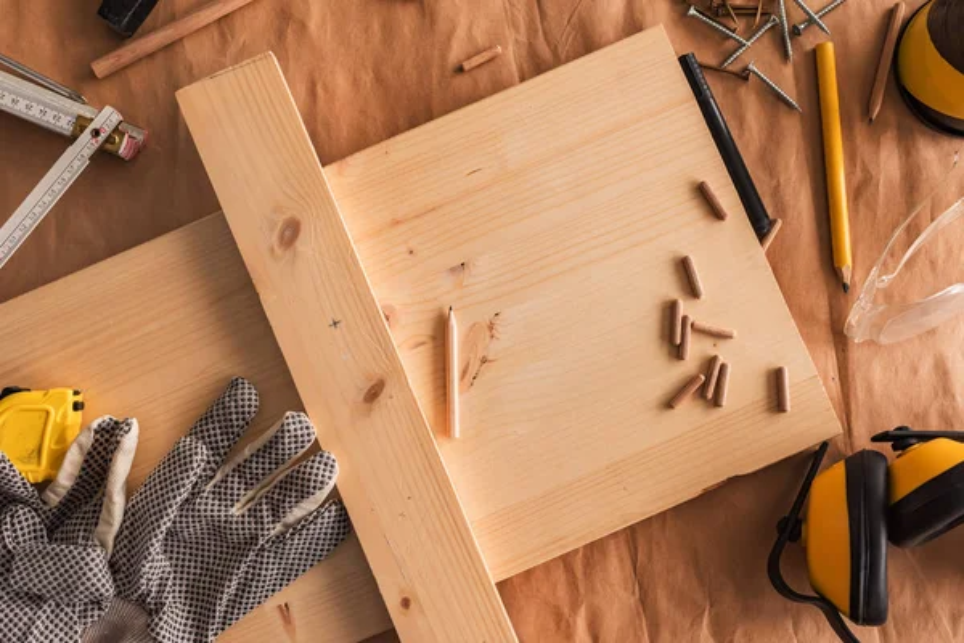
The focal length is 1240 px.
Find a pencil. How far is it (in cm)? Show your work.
Location: (833, 158)
Edge pixels: (823, 42), (845, 290)
Apparent size = sqrt((845 - 823)^2 + (290 - 42)^2) = 249 px
Actual size: about 17.6 cm
Distance from the camera = focal length * actual size / apparent size = 1240 * 17.6 / 249 = 87.6 cm
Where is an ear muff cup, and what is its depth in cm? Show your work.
Location: (868, 536)
Edge pixels: (866, 450), (868, 624)
Apparent size = sqrt((868 - 866)^2 + (624 - 450)^2) = 174 px
Actual size: about 10.8 cm
Distance from the camera = focal length * actual size / apparent size = 1240 * 10.8 / 174 = 77.0 cm
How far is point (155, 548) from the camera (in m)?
0.753
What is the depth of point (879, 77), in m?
0.882
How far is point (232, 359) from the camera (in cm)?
79.6
